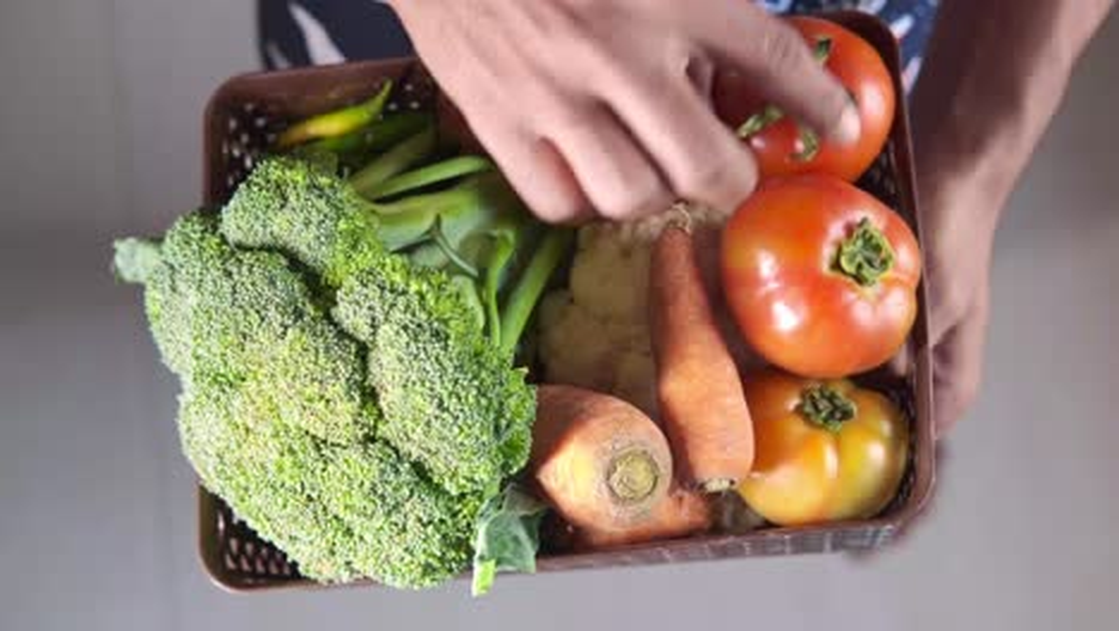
(1) How far into the scene is the red tomato @ [821, 276], counting from the camera (millimeters)? Roughly is fine. Digits only.
Solution: 725
(2) Can you tell how far the carrot @ [696, 371] is from the camera (millimeters)? Roughly is fine. Digits only.
Solution: 734
(3) Looking at this photo, what's the depth of the cauliflower floret @ [618, 309] (millimeters)? Roughly is fine. Digits only.
Solution: 777
